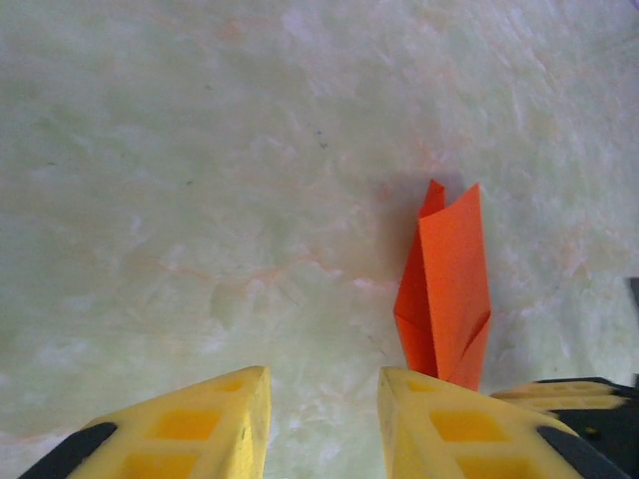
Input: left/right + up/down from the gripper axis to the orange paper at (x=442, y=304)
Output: Go 6.8 centimeters to the right and 7.2 centimeters down.
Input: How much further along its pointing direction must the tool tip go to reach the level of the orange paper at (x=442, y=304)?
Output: 11.3 centimeters from the fingertips.
